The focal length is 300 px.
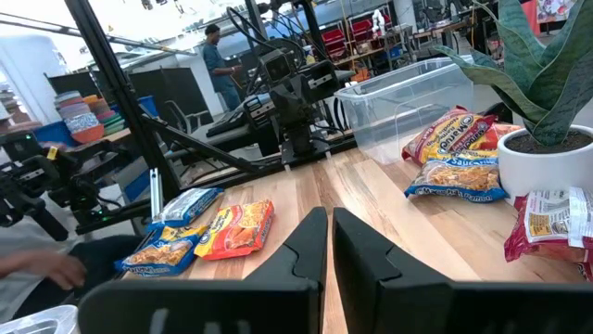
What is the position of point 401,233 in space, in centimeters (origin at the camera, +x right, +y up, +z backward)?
(13.6, -8.6, -40.6)

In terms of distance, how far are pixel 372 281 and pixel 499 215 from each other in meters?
0.395

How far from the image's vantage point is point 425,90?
57.4cm

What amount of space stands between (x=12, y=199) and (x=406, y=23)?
216.36 inches

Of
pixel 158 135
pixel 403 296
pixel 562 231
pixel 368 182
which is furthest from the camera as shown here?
pixel 158 135

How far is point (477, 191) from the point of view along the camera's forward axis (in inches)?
16.08

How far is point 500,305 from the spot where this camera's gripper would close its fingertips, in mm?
76

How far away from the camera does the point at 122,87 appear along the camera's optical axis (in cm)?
73.9

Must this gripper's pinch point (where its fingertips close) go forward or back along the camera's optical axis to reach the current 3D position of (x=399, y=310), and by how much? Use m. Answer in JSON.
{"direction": "back", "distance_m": 0.059}

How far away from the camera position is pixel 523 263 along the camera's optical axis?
0.300 metres

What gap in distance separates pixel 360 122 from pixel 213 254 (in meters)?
0.390

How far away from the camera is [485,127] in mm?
502

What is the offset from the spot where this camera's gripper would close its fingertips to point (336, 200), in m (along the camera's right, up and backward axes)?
(0.054, -0.038, -0.433)

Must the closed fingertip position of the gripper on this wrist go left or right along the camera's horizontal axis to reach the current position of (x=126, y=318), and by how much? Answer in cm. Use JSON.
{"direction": "left", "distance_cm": 3.1}

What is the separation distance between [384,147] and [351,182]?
4.03 inches

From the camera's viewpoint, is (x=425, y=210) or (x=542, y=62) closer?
(x=542, y=62)

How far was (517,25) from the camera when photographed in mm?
331

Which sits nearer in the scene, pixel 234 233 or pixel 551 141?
pixel 551 141

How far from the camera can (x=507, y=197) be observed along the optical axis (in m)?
0.396

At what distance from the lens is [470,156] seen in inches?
17.91

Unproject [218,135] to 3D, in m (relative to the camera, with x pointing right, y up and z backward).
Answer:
(-0.384, 0.154, -1.398)

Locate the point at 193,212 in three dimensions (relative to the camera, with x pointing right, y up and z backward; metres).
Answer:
(-0.241, -0.097, -0.672)

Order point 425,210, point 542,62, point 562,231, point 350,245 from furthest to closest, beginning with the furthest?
point 425,210, point 542,62, point 562,231, point 350,245

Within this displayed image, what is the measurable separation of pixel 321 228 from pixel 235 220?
454mm

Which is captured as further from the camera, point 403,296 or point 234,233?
point 234,233

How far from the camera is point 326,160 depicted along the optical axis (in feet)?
2.453

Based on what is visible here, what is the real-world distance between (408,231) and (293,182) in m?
0.330
